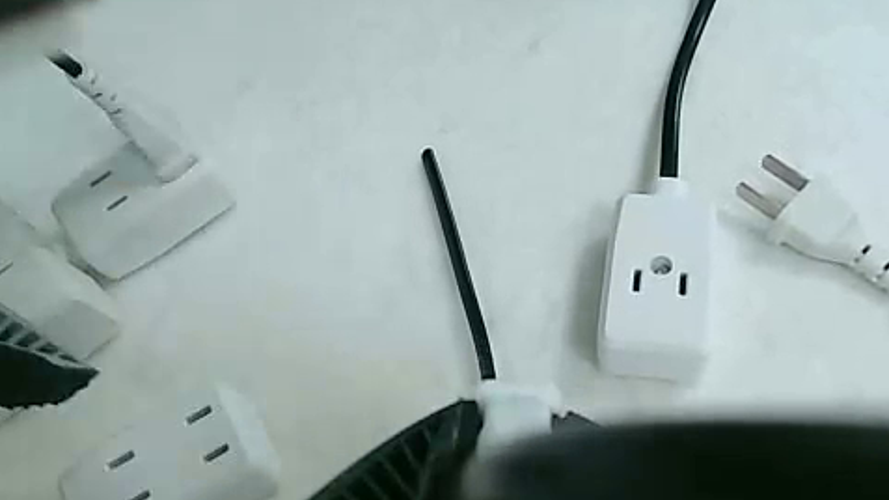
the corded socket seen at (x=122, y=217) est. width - 4.2 centimetres
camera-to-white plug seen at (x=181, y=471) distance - 21.8 centimetres
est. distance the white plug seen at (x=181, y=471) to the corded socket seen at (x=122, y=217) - 7.7 centimetres
